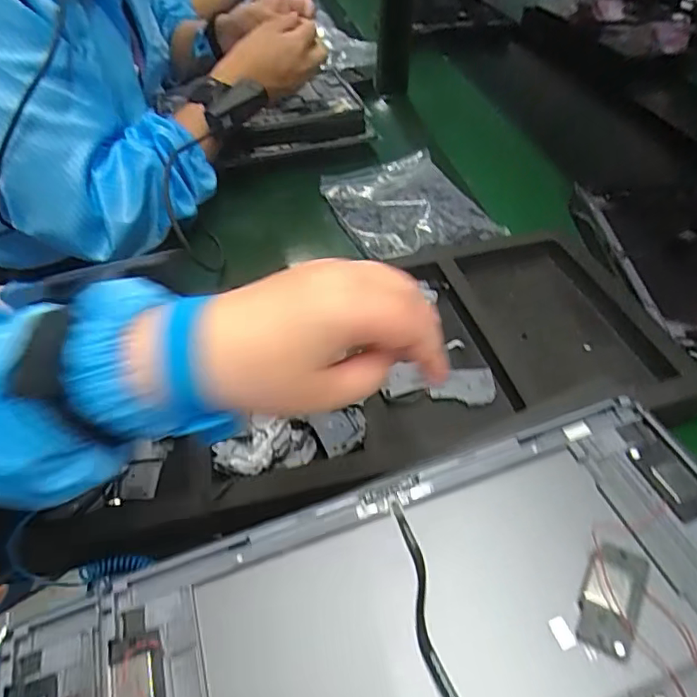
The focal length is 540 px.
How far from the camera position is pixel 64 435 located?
0.25m

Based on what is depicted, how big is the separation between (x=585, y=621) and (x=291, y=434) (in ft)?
0.75

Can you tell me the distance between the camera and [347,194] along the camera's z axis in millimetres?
616

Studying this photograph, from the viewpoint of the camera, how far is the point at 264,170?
0.67 metres

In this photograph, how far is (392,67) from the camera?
888 mm

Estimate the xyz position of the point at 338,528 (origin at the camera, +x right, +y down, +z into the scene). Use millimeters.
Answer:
(-4, 79, 236)

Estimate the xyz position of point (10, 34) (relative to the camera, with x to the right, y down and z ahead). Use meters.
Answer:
(-0.274, -0.255, 0.438)

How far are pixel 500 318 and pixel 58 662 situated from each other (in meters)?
0.38

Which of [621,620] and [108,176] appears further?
[108,176]

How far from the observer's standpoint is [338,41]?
94.2cm

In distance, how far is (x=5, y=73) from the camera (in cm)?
44.5

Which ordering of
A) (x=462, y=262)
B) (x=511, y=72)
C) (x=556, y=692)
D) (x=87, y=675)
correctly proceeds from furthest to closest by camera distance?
1. (x=511, y=72)
2. (x=462, y=262)
3. (x=87, y=675)
4. (x=556, y=692)

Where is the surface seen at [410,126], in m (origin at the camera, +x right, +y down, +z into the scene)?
(0.076, -0.275, 0.668)

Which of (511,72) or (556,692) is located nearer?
(556,692)

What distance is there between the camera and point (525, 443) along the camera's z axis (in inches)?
9.93

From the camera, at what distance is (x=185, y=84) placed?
78.3 cm

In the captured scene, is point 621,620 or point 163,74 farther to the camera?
point 163,74

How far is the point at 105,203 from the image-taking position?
516mm

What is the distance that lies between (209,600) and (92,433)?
9.6 cm

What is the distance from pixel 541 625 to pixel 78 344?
8.50 inches

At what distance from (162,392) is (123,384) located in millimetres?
16

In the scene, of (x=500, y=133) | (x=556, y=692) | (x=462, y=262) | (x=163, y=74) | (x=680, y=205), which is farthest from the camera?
(x=500, y=133)

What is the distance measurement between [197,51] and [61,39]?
0.29m
